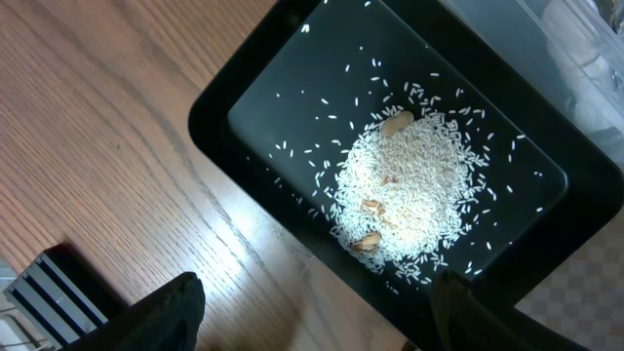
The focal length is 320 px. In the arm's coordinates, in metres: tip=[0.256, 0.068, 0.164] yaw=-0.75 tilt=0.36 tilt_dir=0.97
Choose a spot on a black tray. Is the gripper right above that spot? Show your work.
Black tray: at (408, 33)
Going straight down, the gripper lands at: (324, 196)
Offset right in the image ≈ 0.063 m
Offset up in the image ≈ 0.131 m
Image right, in the arm's axes = (cos(yaw), sin(yaw)) = (cos(-0.75), sin(-0.75)) = (0.732, -0.682)
Image up, in the arm's axes = (-sin(yaw), cos(yaw)) = (0.682, 0.732)
Move = offset right × image right + offset up × image up = 0.063 × (0.732, -0.682) + 0.131 × (0.682, 0.732) = (0.135, 0.053) m
Goal = tip + move = (0.256, 0.068) + (0.135, 0.053) = (0.391, 0.121) m
Distance to move = √(0.135² + 0.053²) = 0.145 m
Lined up (within 0.02 m)? 0.145 ≥ 0.02, so no
